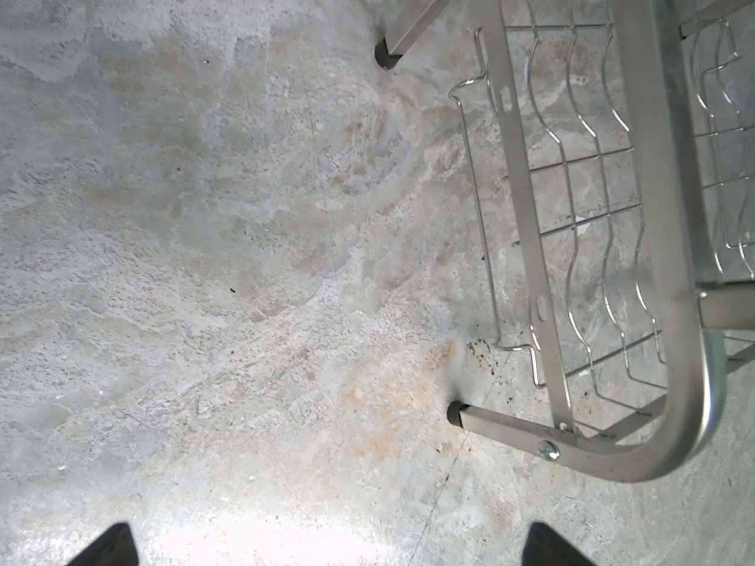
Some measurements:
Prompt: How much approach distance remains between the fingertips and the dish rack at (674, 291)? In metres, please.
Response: The dish rack at (674, 291): 0.057 metres.

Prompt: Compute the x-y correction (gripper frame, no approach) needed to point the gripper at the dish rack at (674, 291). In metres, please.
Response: To line the gripper up with the dish rack at (674, 291) in its own frame, it should move 0.113 metres right and 0.034 metres up.

